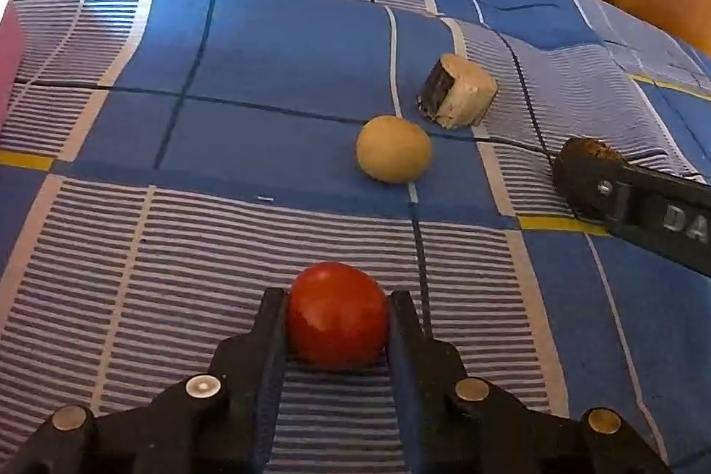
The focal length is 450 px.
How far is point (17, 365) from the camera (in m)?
0.093
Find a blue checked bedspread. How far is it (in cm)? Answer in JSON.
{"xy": [295, 53], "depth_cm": 21.1}
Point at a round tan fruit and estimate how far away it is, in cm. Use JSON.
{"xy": [394, 149], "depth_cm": 15.9}
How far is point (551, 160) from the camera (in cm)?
19.9
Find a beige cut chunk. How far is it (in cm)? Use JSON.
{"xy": [458, 91], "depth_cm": 18.7}
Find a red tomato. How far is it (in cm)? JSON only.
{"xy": [337, 313], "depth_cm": 10.8}
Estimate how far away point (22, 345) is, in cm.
9.7
